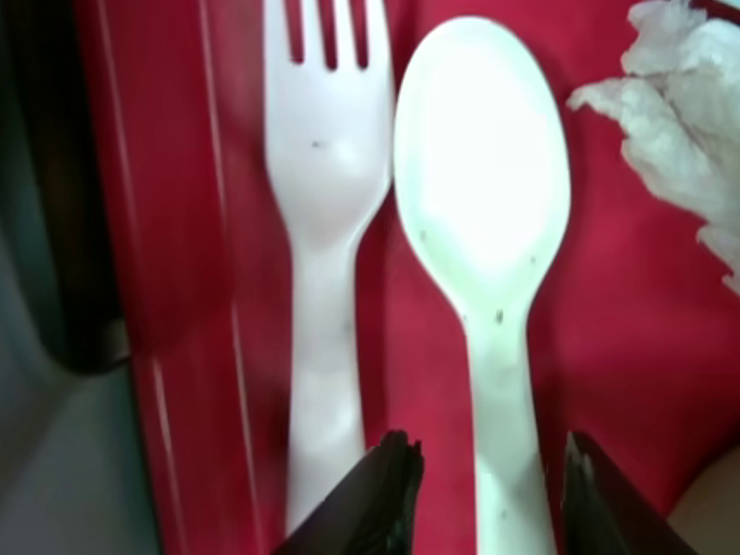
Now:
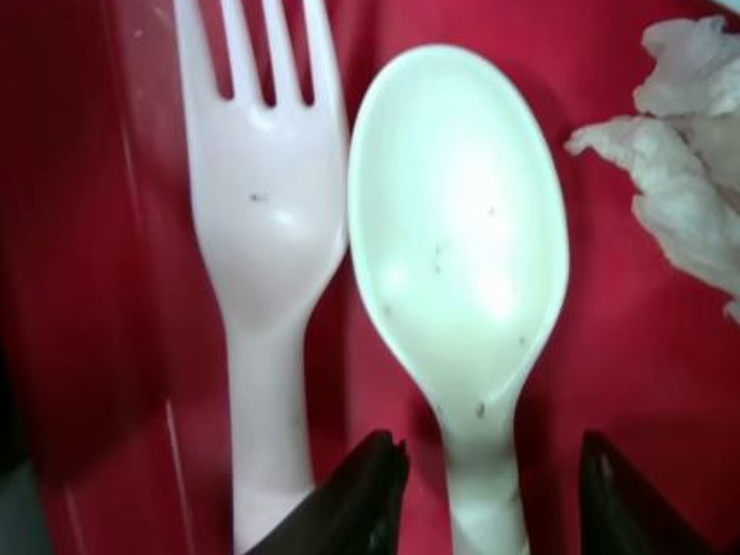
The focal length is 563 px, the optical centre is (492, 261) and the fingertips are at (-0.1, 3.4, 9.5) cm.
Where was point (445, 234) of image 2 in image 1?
[472, 172]
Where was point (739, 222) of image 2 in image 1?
[703, 156]
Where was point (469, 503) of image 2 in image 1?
[488, 401]
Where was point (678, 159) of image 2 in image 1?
[656, 108]
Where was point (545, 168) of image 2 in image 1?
[553, 116]
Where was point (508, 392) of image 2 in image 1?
[522, 303]
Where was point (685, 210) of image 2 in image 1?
[662, 147]
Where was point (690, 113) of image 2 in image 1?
[665, 71]
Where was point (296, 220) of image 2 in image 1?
[350, 163]
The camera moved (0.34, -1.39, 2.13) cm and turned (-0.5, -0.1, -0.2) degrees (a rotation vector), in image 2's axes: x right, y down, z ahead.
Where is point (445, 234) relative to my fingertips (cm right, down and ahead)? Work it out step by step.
Match in image 1: (472, 172)
Lens distortion: small
Without the rotation = (472, 172) rotated by (0.5, 0.1, 0.2) degrees = (473, 167)
Disparity in y = 167 − 234 = -67 px
Pixels from centre = 167 − 261 = -94 px
Depth = (focal length × move down − pixels from centre × move ahead) ÷ disparity = (563 × (-1.39) − (-94) × 2.13) ÷ (-67) = (-782.57 − (-200.22)) ÷ (-67) = -582.35 ÷ (-67) = 8.7 cm
Right of the camera = (x − centre x) × depth ÷ focal length = (445 − 492) × 8.7 ÷ 563 = -0.7 cm
Down from the camera = (y − centre y) × depth ÷ focal length = (234 − 261) × 8.7 ÷ 563 = -0.4 cm
From the fingertips = (right, down, depth) − fingertips = (-0.7, -0.4, 8.7) − (-0.1, 3.4, 9.5) = (-0.6, -3.8, -0.8) cm
If I closed now, would that point be between the fingertips? no
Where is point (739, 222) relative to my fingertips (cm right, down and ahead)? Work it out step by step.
Match in image 1: (703, 156)
Lens distortion: small
Without the rotation = (703, 156) rotated by (0.5, 0.1, 0.2) degrees = (705, 152)
Disparity in y = 152 − 222 = -70 px
Pixels from centre = 152 − 261 = -109 px
Depth = (focal length × move down − pixels from centre × move ahead) ÷ disparity = (563 × (-1.39) − (-109) × 2.13) ÷ (-70) = (-782.57 − (-232.17)) ÷ (-70) = -550.4 ÷ (-70) = 7.9 cm
Right of the camera = (x − centre x) × depth ÷ focal length = (739 − 492) × 7.9 ÷ 563 = 3.5 cm
Down from the camera = (y − centre y) × depth ÷ focal length = (222 − 261) × 7.9 ÷ 563 = -0.5 cm
From the fingertips = (right, down, depth) − fingertips = (3.5, -0.5, 7.9) − (-0.1, 3.4, 9.5) = (3.6, -3.9, -1.6) cm
If I closed now, would that point be between the fingertips? no
